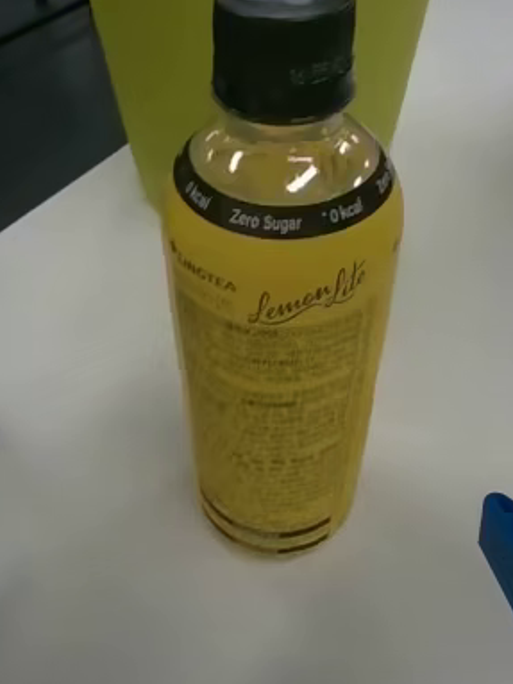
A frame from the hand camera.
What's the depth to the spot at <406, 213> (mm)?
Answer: 418 millimeters
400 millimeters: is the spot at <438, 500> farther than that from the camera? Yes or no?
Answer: no
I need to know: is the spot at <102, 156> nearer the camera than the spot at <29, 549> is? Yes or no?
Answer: no
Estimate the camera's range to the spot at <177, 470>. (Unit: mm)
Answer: 302 millimeters
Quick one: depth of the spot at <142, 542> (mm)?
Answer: 280 millimeters
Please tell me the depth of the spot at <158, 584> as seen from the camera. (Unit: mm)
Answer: 268 millimeters
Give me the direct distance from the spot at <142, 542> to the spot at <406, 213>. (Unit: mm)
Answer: 248 millimeters
